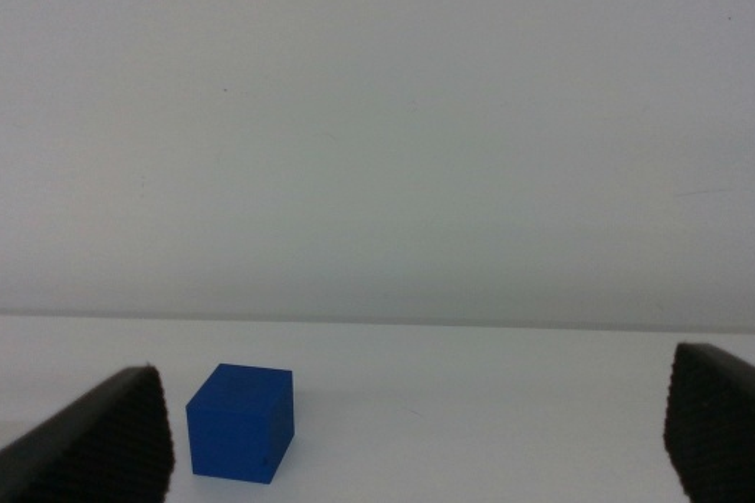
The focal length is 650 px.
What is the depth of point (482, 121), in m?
0.583
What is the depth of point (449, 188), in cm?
60.7
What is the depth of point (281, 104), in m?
0.580
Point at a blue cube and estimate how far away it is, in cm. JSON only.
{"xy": [242, 404], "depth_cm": 40.6}
